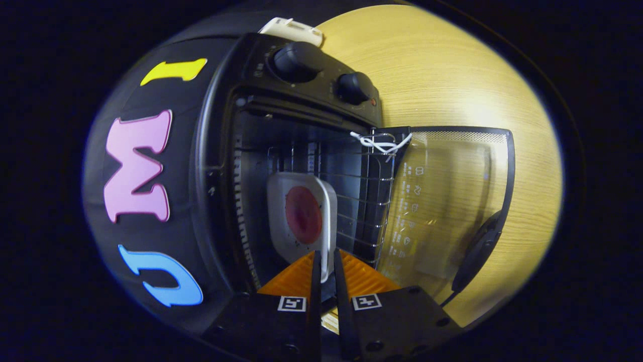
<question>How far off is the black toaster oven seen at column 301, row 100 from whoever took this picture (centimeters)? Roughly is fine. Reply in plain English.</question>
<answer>Looks like 10 centimeters.</answer>
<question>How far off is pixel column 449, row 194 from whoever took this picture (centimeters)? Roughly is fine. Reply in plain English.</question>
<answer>Looks like 15 centimeters.</answer>
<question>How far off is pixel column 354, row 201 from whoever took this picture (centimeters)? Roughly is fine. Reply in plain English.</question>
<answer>Looks like 22 centimeters.</answer>
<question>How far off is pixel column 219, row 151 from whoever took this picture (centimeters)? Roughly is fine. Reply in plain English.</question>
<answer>Looks like 7 centimeters.</answer>
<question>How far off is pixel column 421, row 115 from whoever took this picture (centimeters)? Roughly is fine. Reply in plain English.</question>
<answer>Looks like 16 centimeters.</answer>
